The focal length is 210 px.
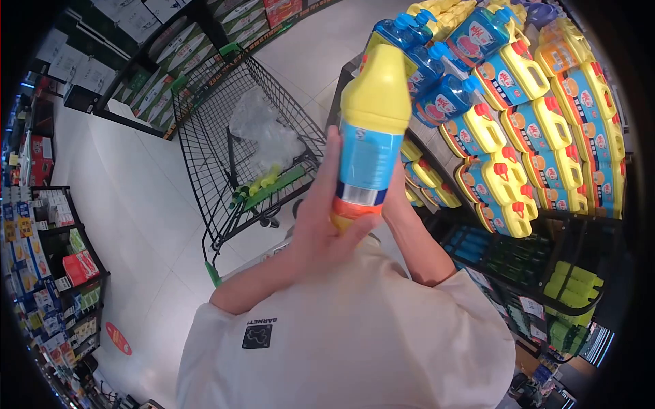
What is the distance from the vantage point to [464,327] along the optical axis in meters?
0.172

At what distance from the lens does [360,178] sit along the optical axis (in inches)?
8.01

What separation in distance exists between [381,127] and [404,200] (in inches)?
5.70

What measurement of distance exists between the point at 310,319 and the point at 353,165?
17.2 cm

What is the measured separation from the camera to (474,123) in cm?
41.5

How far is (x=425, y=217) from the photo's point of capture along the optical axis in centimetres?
118.0

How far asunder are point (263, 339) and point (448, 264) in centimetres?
32.4

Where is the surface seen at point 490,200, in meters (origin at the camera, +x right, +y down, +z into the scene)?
(0.536, -0.030, 0.494)

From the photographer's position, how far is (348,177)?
8.17 inches

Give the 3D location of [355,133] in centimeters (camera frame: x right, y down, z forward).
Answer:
(3.3, -6.8, 17.8)

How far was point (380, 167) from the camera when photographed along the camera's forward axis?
0.192 metres

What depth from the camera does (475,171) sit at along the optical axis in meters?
0.489

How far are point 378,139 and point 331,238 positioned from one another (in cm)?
11.2

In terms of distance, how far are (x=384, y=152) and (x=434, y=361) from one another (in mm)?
215

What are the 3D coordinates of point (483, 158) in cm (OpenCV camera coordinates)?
(51.3, -15.9, 48.7)

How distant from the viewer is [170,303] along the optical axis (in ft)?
5.181

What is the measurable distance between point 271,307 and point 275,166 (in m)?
0.744

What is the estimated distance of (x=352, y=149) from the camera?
0.190 meters
